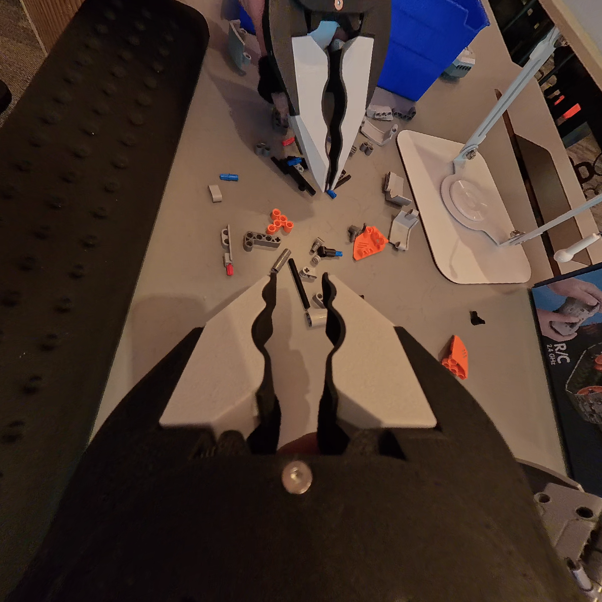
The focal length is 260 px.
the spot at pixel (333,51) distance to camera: 7.4 inches.
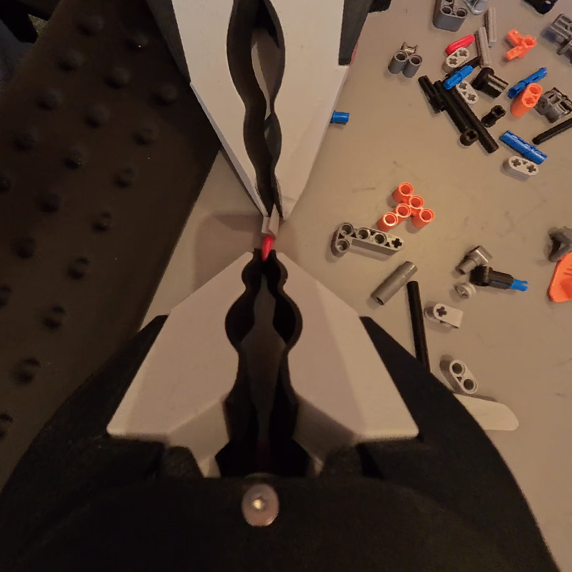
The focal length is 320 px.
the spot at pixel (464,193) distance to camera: 6.7 inches.
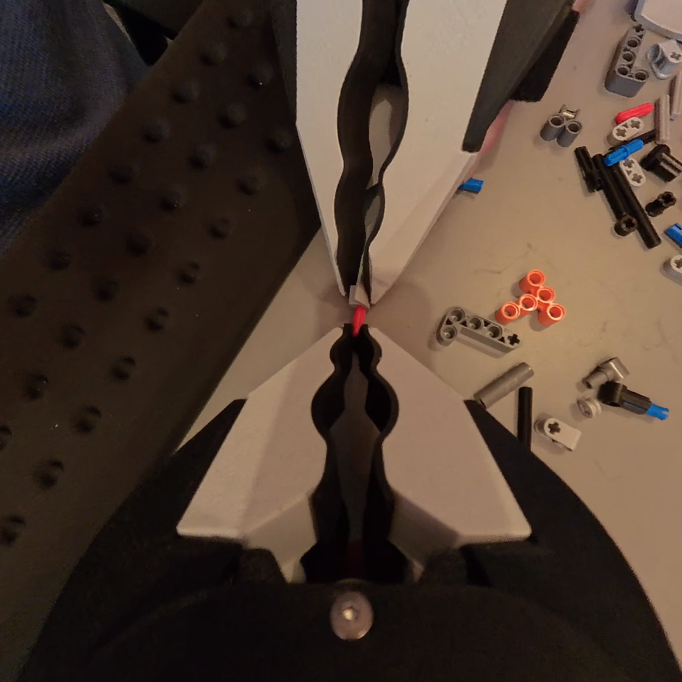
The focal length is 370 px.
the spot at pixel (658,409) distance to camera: 5.3 inches.
